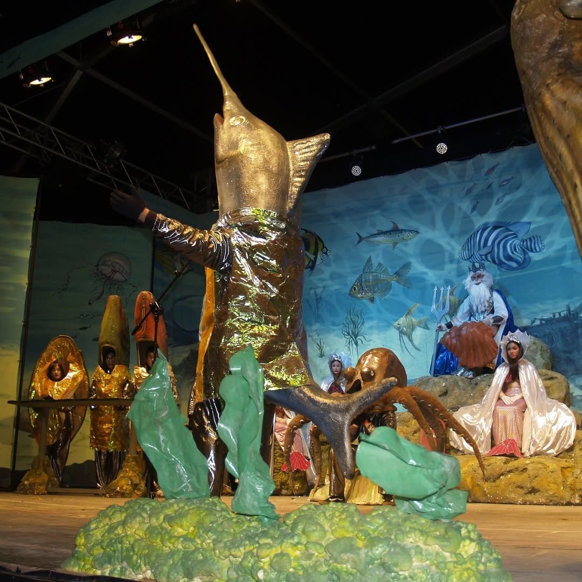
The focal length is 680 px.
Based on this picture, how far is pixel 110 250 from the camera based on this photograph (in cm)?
991

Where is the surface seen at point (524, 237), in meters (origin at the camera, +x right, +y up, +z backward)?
(2.92, 0.67, -8.51)

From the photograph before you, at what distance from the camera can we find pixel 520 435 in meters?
7.27

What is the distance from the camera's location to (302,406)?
6.11 ft

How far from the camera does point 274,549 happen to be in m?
1.24

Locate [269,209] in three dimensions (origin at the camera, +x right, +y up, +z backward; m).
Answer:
(-0.07, 0.26, -2.19)

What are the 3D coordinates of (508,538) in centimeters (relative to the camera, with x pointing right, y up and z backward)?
(72, -82, -224)

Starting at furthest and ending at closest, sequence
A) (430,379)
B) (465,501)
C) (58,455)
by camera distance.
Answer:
(430,379)
(58,455)
(465,501)

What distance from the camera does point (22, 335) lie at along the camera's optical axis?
24.7 ft

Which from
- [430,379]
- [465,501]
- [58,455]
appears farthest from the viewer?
[430,379]

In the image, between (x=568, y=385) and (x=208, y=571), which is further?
(x=568, y=385)

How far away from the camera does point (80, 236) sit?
32.5ft

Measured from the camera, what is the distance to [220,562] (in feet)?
4.35

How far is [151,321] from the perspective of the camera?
603 cm

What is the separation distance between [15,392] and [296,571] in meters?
7.20

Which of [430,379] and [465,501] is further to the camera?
[430,379]

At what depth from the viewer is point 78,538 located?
1.64m

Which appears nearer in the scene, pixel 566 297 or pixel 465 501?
pixel 465 501

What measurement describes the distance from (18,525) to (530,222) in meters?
7.32

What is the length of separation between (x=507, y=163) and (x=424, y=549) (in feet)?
26.9

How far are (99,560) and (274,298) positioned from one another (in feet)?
2.91

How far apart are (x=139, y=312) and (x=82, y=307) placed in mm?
4524

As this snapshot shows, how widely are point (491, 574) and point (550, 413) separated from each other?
643 cm
